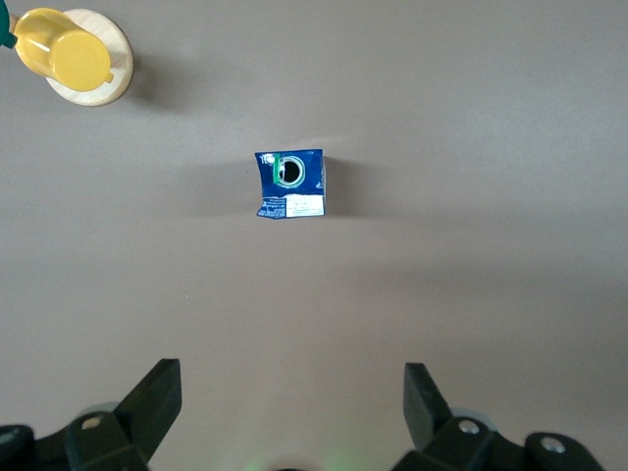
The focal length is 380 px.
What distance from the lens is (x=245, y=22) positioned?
549 mm

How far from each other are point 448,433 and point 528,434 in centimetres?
72.8

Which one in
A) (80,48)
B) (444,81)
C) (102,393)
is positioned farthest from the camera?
(102,393)

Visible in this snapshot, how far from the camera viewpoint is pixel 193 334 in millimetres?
641

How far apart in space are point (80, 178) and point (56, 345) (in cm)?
29.4

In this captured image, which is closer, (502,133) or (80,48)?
(80,48)

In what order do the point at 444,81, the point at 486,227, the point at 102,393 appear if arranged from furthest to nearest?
1. the point at 102,393
2. the point at 486,227
3. the point at 444,81

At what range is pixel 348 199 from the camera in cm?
59.7

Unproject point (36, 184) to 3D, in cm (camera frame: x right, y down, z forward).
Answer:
(-44.2, -8.6, 59.4)

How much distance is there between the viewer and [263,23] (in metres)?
0.549

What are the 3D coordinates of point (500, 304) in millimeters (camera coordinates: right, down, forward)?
(305, 108, 629)

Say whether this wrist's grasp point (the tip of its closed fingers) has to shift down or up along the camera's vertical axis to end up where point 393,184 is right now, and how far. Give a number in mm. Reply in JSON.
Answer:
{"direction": "up", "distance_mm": 148}

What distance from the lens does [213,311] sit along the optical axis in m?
0.634

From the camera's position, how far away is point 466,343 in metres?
0.642

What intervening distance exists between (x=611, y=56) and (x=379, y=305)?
50.8cm

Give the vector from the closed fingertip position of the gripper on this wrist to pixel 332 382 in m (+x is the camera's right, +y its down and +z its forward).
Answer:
(0.036, 0.184, 0.493)

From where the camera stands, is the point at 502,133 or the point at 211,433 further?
the point at 211,433

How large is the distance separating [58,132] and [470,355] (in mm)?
756

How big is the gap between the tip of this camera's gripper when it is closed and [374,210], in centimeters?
46.0

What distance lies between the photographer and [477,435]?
102 millimetres

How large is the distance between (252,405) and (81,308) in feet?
1.095

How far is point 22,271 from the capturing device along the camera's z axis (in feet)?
2.036

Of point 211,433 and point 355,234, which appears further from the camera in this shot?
point 211,433

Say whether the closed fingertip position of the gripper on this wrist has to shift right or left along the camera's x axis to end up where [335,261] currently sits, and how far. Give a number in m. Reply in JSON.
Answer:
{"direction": "right", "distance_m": 0.039}

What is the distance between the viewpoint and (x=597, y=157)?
22.95 inches

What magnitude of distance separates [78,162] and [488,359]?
743 millimetres

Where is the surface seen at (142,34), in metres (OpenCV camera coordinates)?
(-0.256, -0.301, 0.553)
